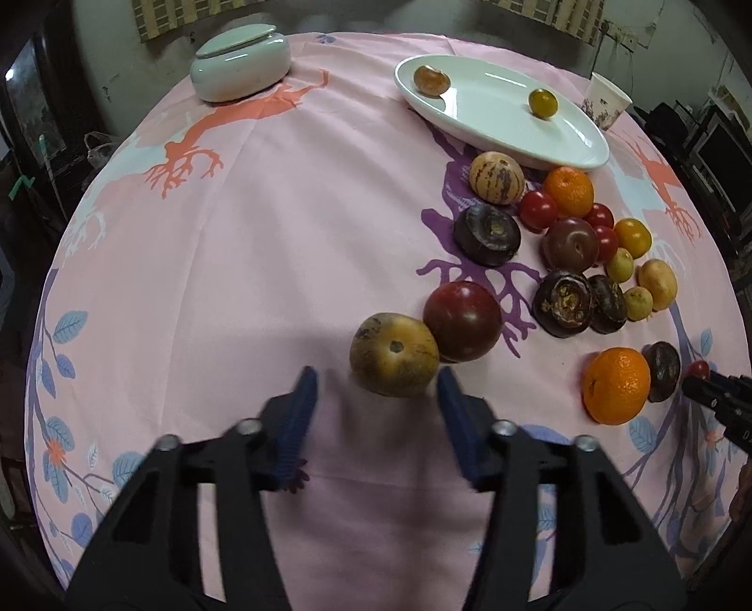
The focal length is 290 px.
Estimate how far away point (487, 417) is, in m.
0.085
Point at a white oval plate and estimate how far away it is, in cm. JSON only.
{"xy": [484, 109], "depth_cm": 25.7}
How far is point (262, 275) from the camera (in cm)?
16.4
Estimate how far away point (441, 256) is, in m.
0.174
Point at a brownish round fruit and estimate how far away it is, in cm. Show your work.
Position in the image: (393, 351)
Opposite edges: (382, 394), (407, 317)
Size in the image = √((407 − 382)² + (394 − 317)²) = 81 px
Physical size ≈ 3.7 cm
Depth = focal length × physical size / size in the image = 290 × 3.7 / 81 = 13.2 cm
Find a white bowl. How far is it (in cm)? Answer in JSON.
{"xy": [217, 81], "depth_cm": 23.0}
